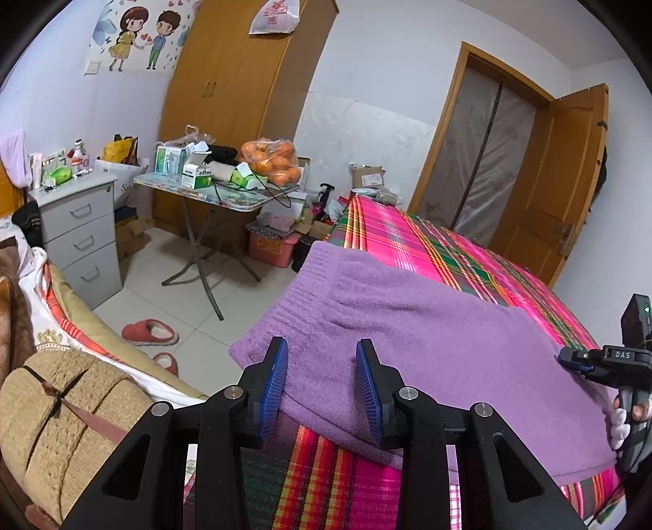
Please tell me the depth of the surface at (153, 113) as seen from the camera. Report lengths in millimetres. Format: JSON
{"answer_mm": 1078}

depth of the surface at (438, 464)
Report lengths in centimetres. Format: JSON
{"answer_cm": 4.7}

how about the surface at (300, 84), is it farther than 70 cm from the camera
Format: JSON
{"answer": true}

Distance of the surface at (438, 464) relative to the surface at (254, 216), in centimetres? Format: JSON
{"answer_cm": 164.2}

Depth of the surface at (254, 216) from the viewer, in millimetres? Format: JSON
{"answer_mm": 1548}

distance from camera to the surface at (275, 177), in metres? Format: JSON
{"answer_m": 1.034}

